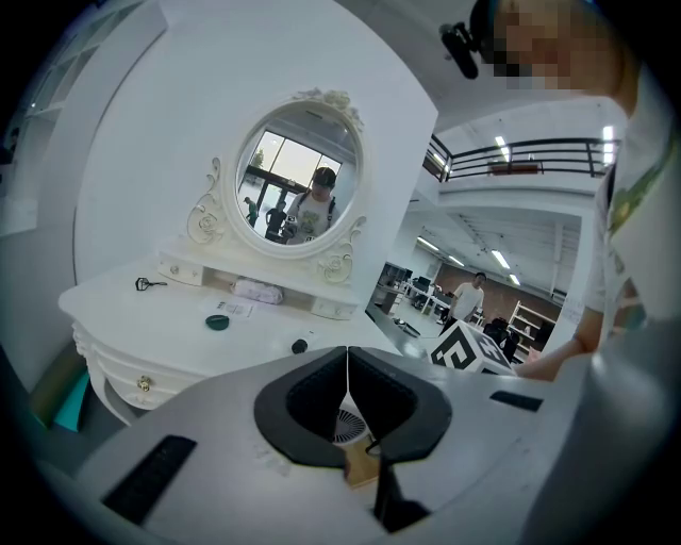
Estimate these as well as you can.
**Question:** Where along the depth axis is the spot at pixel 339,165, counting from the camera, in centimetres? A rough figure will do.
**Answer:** 60

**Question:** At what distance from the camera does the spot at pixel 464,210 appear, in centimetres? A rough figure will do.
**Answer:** 235

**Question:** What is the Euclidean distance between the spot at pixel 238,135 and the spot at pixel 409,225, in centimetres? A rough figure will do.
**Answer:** 406

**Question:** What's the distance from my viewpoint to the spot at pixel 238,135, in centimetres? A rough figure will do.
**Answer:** 40

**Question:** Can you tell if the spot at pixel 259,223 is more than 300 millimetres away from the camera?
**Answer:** yes

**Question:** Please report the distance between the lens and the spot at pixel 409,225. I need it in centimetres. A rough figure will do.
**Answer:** 385

